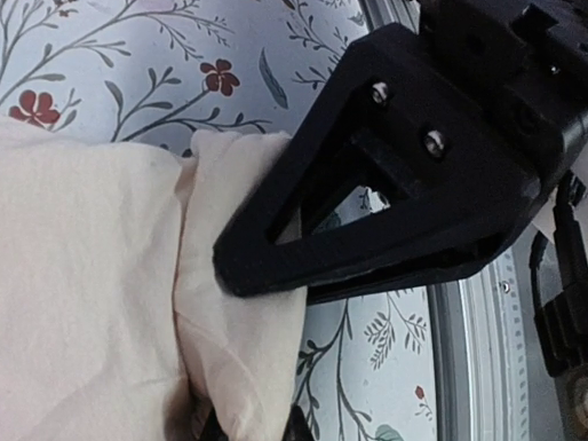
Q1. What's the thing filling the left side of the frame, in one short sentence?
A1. It's a piece of soft, folded fabric.

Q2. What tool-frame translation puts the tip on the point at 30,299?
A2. 0.048 m left, 0.042 m up and 0.004 m back

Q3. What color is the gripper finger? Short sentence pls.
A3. The gripper finger is black.

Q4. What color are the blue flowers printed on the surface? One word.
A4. Red

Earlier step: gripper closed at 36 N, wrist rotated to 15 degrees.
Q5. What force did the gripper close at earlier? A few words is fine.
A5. It closed at 36 N.

